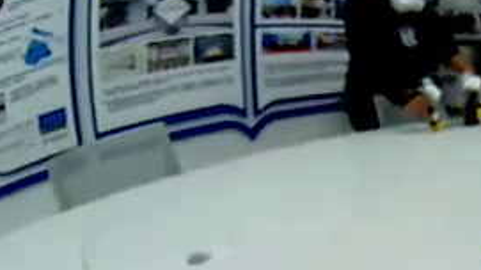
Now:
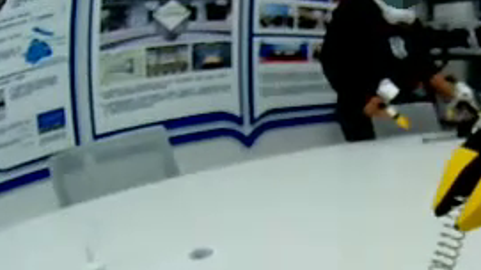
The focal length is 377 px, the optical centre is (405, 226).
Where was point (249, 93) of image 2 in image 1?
[252, 84]
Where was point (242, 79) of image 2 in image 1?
[245, 70]
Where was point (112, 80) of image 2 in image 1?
[114, 77]
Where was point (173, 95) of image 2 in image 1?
[175, 89]
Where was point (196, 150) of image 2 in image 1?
[199, 144]
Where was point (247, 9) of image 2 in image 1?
[249, 0]
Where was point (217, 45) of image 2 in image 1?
[219, 37]
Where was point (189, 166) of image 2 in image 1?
[191, 161]
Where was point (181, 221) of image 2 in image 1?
[181, 222]
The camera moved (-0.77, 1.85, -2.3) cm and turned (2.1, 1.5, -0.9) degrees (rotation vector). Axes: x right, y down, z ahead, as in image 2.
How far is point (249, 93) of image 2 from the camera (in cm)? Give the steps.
In image 1: (252, 84)
Lens distortion: too large to triangulate
Depth by eye ≈ 211.2 cm
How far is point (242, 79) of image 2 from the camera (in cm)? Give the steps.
In image 1: (245, 70)
Lens distortion: too large to triangulate
Depth by eye ≈ 204.3 cm
